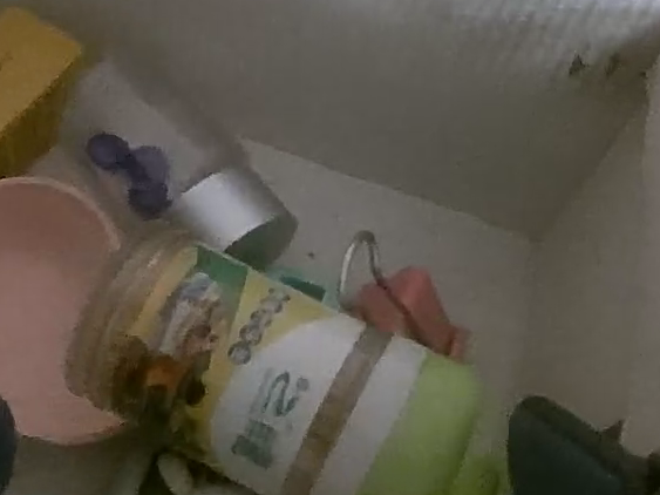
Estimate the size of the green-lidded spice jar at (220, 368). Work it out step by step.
Physical size ≈ 8.4 cm
Edge pixels: (88, 306), (452, 477)
Size in pixels = √((452 − 88)² + (477 − 306)²) = 402 px
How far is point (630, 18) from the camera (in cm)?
20.4
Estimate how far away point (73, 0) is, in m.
0.26
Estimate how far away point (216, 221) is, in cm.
21.6
